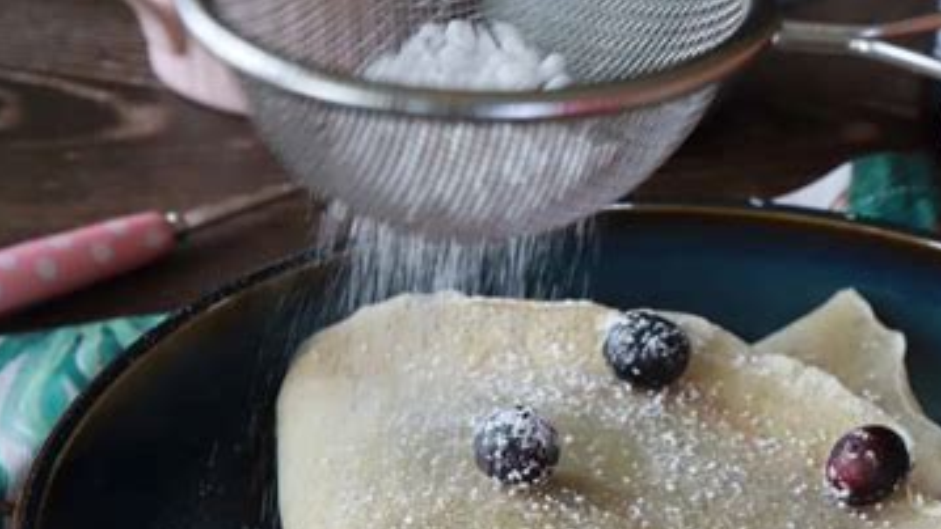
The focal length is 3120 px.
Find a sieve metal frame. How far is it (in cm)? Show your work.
Location: (465, 95)
Edges: (176, 6), (774, 27)
Size in the image = √((774 − 176)² + (27 − 6)²) = 598 px
True size ≈ 11.0 cm
Depth = focal length × true size ÷ size in the image = 3120 × 11.0 ÷ 598 = 57.4 cm
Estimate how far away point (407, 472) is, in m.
0.569
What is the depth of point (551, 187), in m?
0.614
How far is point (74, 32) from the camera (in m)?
0.796
